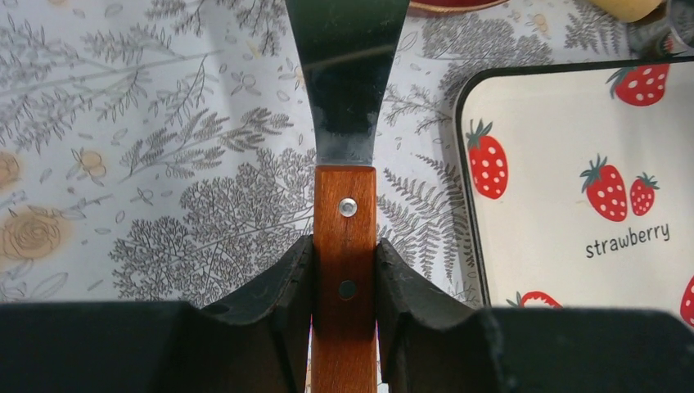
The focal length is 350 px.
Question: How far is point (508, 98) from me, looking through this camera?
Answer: 28.8 cm.

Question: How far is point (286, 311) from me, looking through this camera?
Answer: 7.3 cm.

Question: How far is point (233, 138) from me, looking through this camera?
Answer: 23.1 cm.

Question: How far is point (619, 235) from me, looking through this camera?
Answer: 32.2 cm.

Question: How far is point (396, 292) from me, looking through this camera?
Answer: 8.7 cm.

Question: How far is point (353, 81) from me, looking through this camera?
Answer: 12.2 cm.

